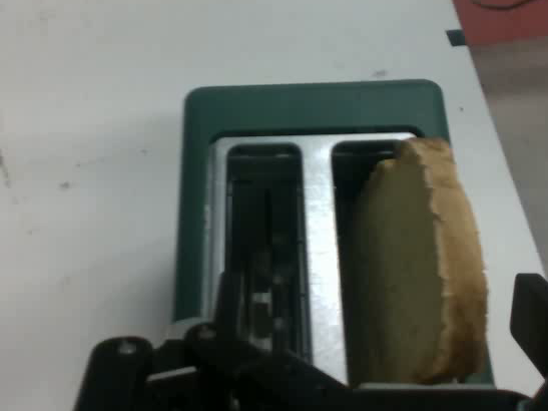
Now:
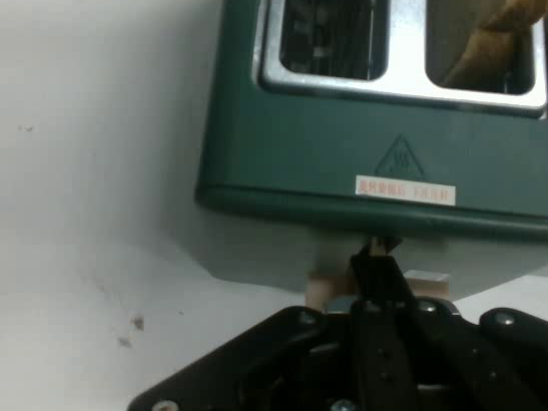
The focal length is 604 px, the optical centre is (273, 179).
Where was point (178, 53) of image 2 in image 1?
[162, 322]
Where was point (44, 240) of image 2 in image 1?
out of view
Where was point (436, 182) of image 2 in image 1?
out of view
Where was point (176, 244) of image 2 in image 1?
out of view
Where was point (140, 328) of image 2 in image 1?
out of view
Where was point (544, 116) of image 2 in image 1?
out of view
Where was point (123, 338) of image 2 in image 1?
out of view
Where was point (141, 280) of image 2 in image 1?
out of view
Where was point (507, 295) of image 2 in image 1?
out of view
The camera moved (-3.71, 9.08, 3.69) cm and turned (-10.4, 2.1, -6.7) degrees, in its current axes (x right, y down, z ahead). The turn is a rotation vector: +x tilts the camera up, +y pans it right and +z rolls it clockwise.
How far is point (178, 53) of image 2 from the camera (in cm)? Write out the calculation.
Same point in image 1: (162, 322)
Lens distortion: small
Without the rotation = (162, 322) rotated by (10.4, -2.1, 6.7) degrees = (132, 196)
Parallax in y = 196 − 53 = 143 px
Pixels from centre = 196 − 179 = 17 px
Depth = (focal length × move down − pixels from centre × move ahead) ÷ parallax = (604 × 9.08 − 17 × 3.69) ÷ 143 = (5484.32 − 62.73) ÷ 143 = 5421.59 ÷ 143 = 37.9 cm
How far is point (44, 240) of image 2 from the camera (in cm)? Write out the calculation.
Same point in image 1: out of view, so can't triangulate
Depth by eye ≈ 34.1 cm
